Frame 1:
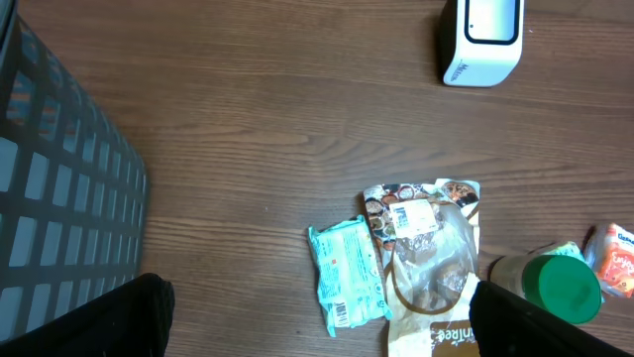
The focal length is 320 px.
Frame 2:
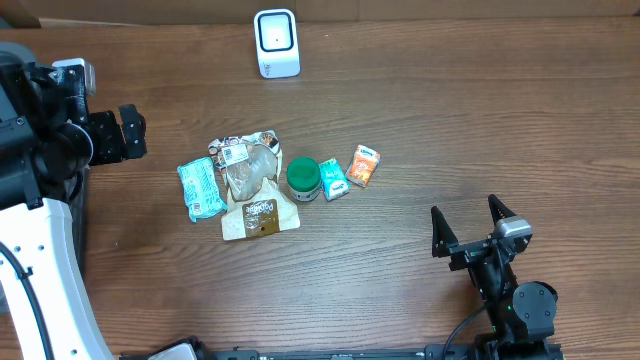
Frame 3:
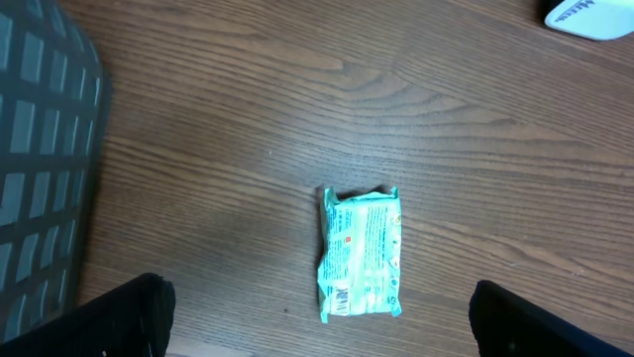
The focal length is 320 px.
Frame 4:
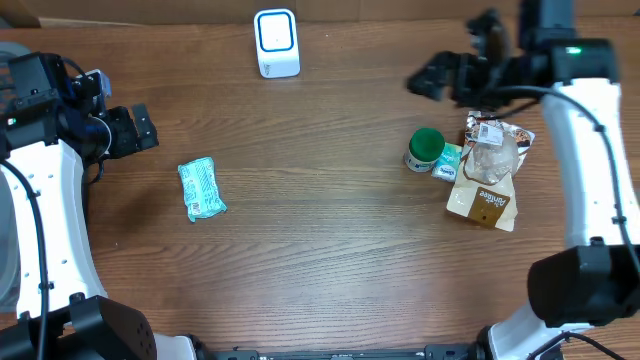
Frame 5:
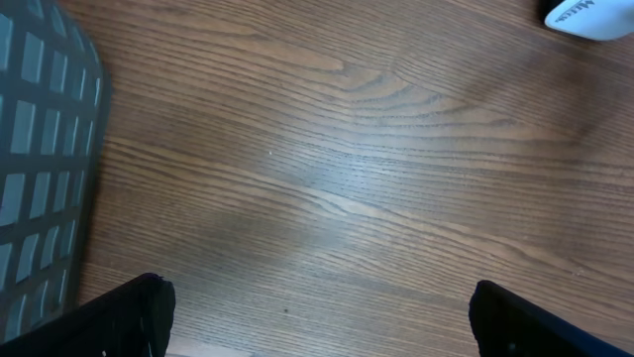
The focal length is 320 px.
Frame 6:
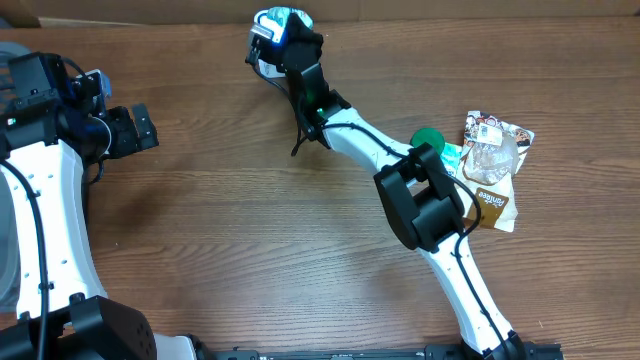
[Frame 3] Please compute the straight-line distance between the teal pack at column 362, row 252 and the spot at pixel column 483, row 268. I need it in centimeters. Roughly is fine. ~14 cm.
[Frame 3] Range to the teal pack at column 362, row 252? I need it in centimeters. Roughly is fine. ~28 cm.
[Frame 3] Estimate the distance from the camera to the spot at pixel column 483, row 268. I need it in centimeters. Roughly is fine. ~33 cm.
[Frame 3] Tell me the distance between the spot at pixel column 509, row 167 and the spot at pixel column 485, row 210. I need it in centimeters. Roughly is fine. ~5 cm.
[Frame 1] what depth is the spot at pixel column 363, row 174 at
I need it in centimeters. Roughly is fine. ~42 cm.
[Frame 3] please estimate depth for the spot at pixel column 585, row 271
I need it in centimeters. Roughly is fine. ~34 cm.
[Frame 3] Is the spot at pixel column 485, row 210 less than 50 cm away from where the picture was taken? Yes.
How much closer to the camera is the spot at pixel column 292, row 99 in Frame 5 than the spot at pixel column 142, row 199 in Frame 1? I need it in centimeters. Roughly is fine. 5 cm.
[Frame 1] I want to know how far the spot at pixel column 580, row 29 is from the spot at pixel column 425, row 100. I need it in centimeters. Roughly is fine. ~30 cm.
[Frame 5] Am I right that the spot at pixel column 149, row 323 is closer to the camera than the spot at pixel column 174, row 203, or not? Yes.
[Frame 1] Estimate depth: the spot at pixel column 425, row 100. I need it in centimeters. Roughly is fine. ~45 cm.
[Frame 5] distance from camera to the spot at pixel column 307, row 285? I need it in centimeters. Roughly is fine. ~30 cm.
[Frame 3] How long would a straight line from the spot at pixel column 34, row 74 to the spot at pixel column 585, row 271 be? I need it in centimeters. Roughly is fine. ~49 cm.
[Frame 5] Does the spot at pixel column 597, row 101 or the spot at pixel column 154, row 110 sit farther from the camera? The spot at pixel column 597, row 101.
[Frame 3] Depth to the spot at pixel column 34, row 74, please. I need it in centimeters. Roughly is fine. ~16 cm.
